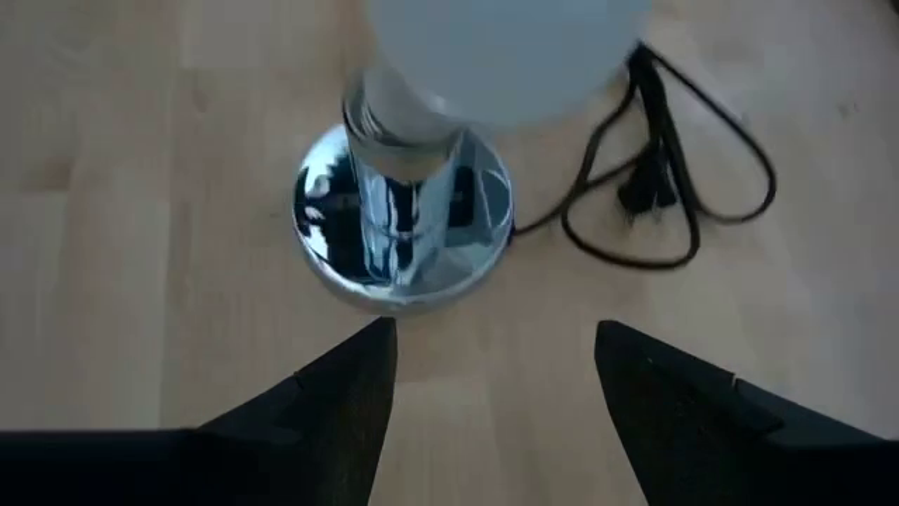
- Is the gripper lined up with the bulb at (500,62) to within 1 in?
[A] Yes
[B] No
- B
